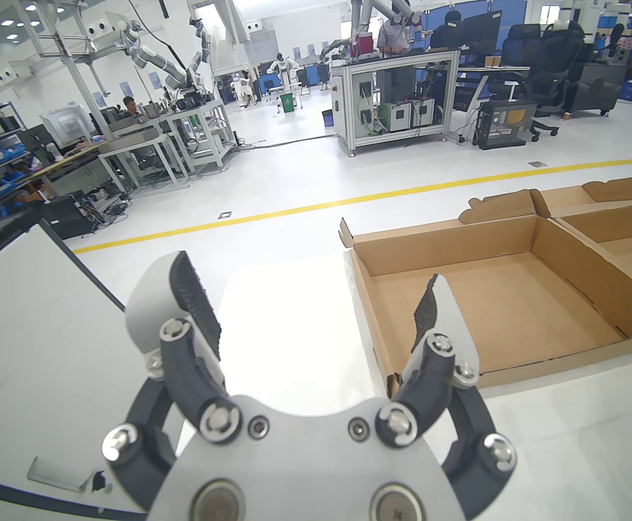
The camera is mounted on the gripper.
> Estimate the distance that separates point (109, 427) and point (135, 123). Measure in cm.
I'd say 414.7 cm.
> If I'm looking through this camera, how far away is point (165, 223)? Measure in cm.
Roughly 235.3 cm.
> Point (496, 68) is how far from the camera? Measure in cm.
Depth: 211.2 cm.
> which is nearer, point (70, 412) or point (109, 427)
Point (70, 412) is closer.
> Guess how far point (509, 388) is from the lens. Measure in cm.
The camera is 24.5 cm from point (509, 388).
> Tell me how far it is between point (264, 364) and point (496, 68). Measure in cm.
About 332.8 cm.
